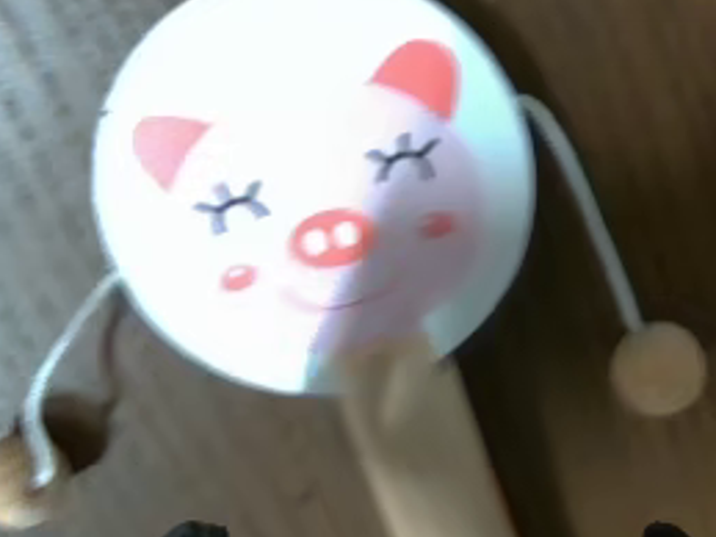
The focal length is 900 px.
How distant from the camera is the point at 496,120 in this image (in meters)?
0.106

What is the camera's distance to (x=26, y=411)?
12.5 centimetres

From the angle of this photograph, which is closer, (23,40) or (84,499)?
(23,40)

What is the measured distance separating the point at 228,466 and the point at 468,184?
0.176ft

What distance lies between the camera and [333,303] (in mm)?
112

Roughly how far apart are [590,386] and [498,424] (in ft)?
0.046

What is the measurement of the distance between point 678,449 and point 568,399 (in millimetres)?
19

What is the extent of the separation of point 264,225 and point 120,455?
0.139 feet

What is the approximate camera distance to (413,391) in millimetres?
116

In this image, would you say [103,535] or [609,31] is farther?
[103,535]

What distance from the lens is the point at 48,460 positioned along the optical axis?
123 mm

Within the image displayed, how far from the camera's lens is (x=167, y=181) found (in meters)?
0.108

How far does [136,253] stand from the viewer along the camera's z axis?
0.111m

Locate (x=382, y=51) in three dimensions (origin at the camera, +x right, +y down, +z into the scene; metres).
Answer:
(0.003, -0.025, 0.103)

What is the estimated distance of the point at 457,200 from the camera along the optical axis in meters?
0.108

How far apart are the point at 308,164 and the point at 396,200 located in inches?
0.45

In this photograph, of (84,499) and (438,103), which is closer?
(438,103)

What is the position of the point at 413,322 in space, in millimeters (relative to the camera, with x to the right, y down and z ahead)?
(7, 7, 113)

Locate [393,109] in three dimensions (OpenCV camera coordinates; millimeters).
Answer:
(4, -19, 105)

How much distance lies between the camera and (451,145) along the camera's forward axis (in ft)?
0.348

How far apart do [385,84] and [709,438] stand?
0.231 feet
